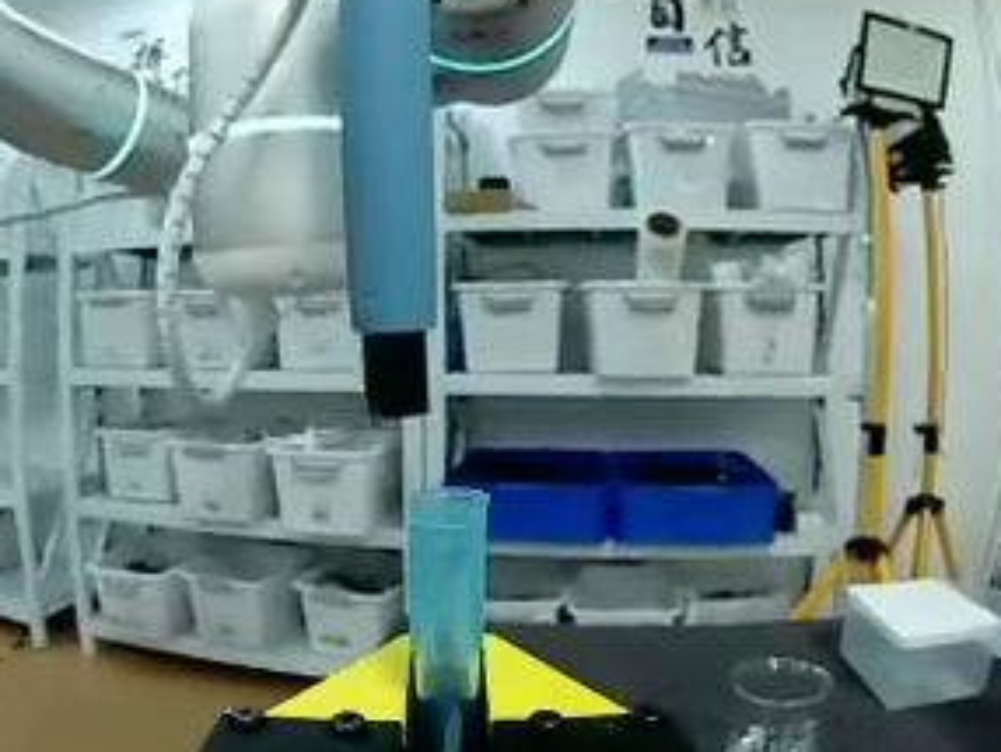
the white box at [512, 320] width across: 0.8ft
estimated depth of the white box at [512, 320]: 6.2ft
